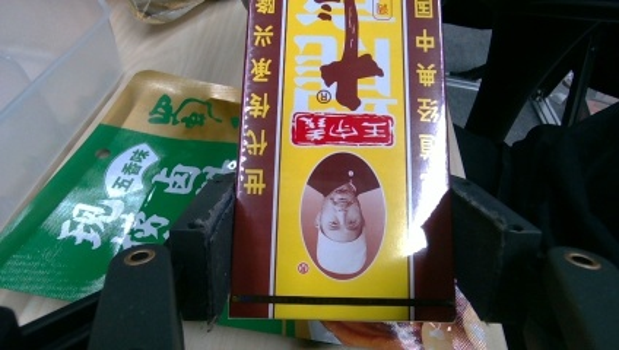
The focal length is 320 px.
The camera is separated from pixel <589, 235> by 8.3 in.
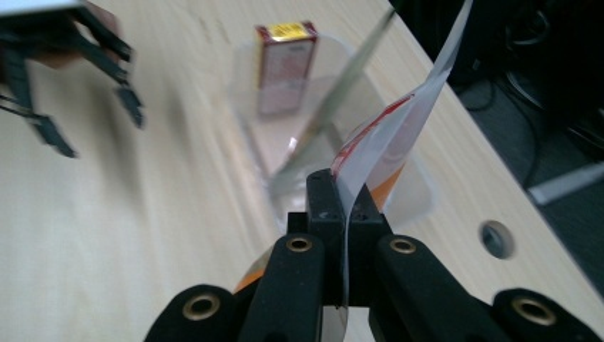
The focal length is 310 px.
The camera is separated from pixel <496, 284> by 14.1 in.
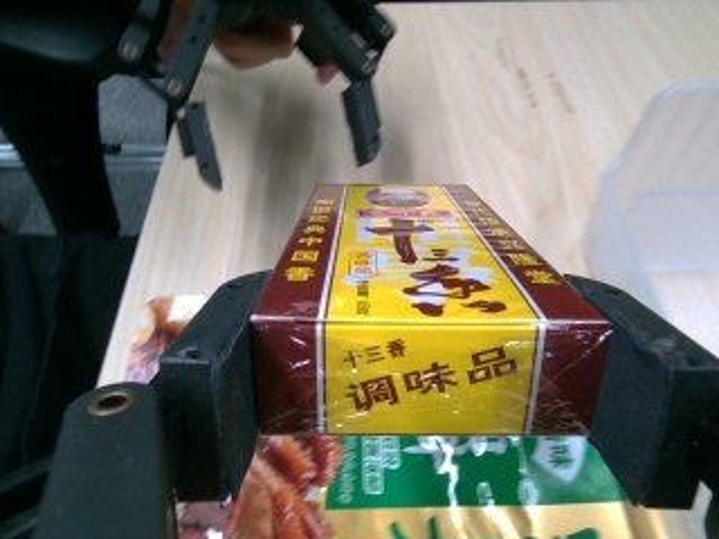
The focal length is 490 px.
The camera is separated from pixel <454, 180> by 12.3 in.
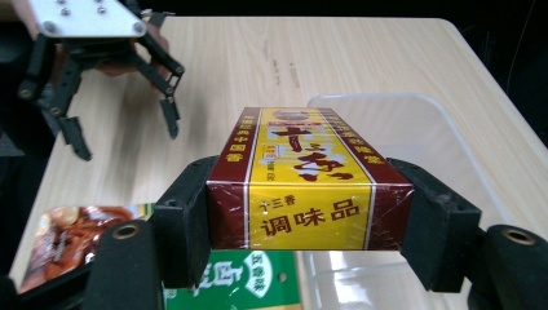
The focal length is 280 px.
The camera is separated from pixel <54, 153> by 11.9 in.
